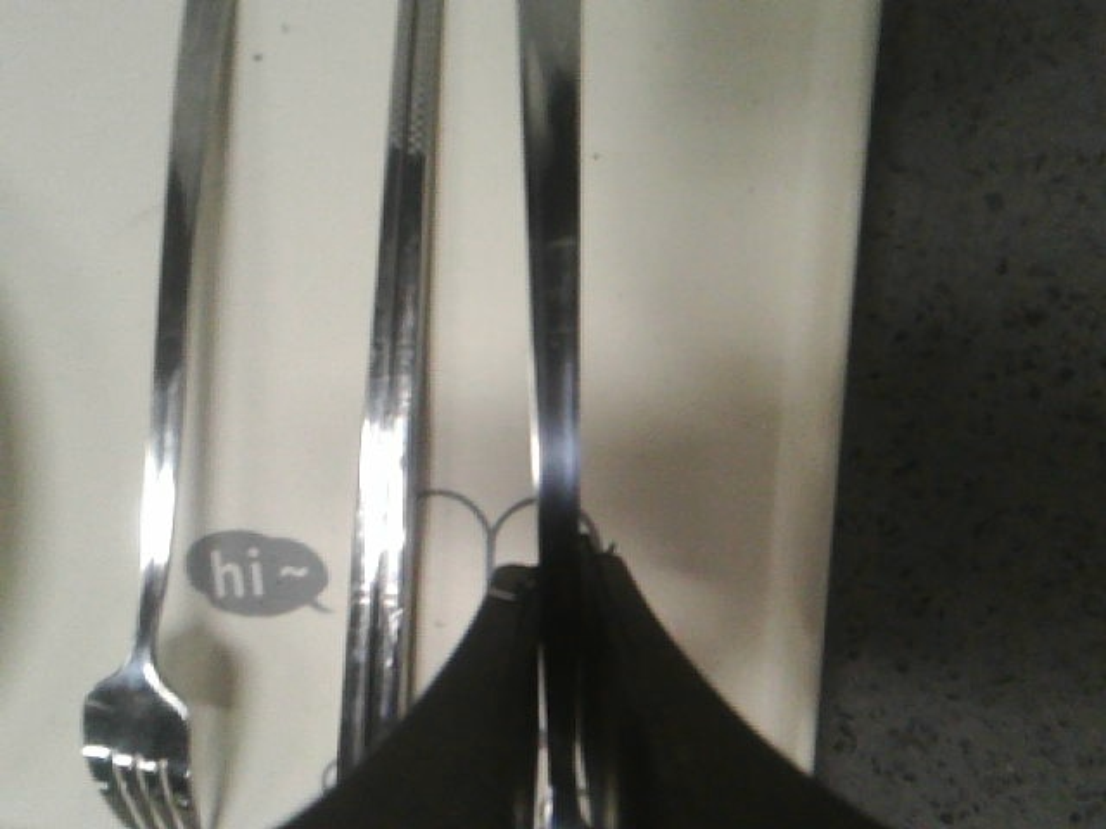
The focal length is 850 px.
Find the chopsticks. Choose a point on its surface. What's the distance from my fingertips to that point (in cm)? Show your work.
Where the fingertips would meet: at (569, 627), depth: about 11.7 cm
Chopsticks: at (394, 398), depth: about 17.0 cm
Ahead = object depth - fingertip depth = 17.0 - 11.7 = 5.3 cm
Right of the fingertips: about -3.4 cm
Down from the fingertips: about -3.1 cm
Total distance = sqrt(ahead^2 + right^2 + down^2) = sqrt(5.3^2 + (-3.4)^2 + (-3.1)^2) = 7.0 cm
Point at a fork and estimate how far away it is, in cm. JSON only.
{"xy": [168, 430], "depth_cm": 17.9}
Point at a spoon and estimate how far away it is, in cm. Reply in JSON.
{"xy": [555, 311], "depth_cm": 10.6}
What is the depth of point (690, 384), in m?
0.16
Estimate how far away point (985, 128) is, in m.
0.15
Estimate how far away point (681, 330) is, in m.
0.16
